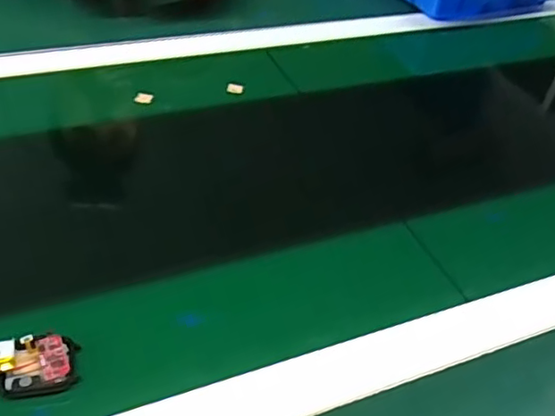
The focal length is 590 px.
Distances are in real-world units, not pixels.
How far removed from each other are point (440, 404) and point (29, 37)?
60.6 cm

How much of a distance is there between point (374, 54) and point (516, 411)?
22.46 inches

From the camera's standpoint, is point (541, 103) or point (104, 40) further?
point (541, 103)

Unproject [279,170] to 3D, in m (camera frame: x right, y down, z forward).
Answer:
(0.005, -0.095, 1.513)

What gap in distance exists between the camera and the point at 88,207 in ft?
3.80

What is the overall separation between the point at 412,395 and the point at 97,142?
0.89m

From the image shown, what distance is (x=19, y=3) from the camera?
732 millimetres

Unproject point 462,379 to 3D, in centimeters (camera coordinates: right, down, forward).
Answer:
(12.2, 11.3, 38.5)

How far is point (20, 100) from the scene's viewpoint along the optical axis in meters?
1.02

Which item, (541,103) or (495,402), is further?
(541,103)

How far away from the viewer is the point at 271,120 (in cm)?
148.8

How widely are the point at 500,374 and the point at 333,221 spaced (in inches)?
42.84

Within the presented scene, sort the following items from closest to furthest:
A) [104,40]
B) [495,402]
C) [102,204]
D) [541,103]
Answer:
1. [495,402]
2. [104,40]
3. [102,204]
4. [541,103]

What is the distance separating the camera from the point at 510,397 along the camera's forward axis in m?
0.38

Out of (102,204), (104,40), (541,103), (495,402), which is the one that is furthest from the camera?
(541,103)

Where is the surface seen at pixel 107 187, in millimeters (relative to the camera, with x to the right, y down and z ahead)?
(-331, -40, 1162)

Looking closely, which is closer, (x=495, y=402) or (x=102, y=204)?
(x=495, y=402)

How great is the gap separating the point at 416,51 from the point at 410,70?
30mm

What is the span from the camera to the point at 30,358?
0.36m

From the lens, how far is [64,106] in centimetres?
107.1

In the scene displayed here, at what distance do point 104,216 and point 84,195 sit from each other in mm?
59

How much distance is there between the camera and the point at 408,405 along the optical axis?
369 mm

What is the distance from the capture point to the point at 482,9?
2.662 ft
